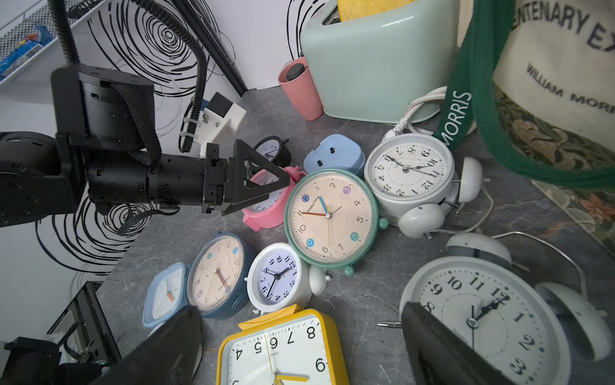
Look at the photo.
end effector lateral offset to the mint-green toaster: 105 mm to the right
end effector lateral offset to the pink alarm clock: 68 mm to the left
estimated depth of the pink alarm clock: 376 mm
